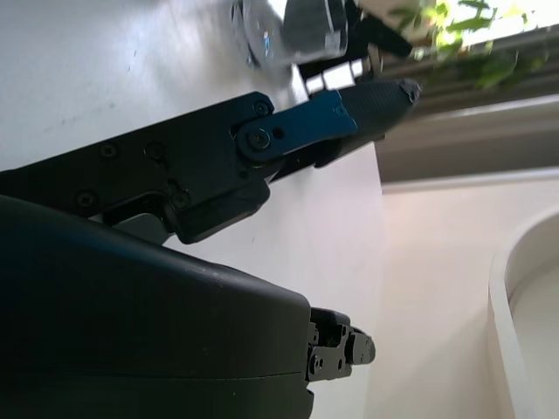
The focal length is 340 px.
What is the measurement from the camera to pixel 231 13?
282mm

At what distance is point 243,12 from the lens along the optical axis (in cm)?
28.8
